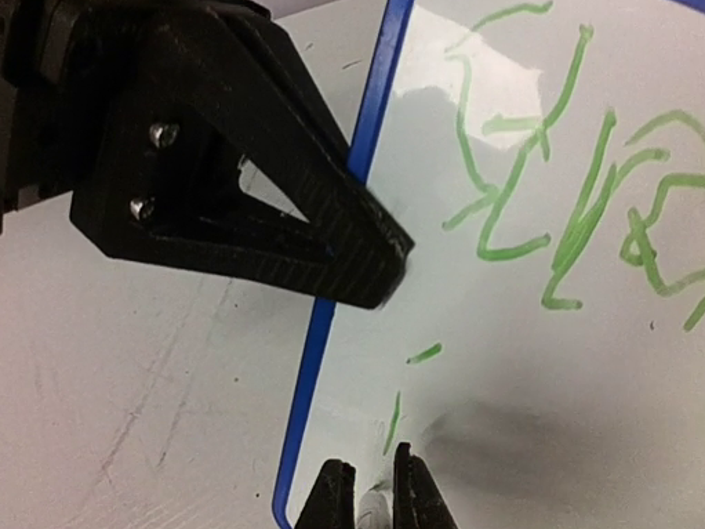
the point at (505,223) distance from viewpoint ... 3.8 inches
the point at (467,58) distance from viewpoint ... 3.6 inches
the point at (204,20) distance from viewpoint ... 3.8 inches
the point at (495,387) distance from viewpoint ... 4.3 inches
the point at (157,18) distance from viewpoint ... 3.5 inches
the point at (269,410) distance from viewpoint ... 9.0 inches
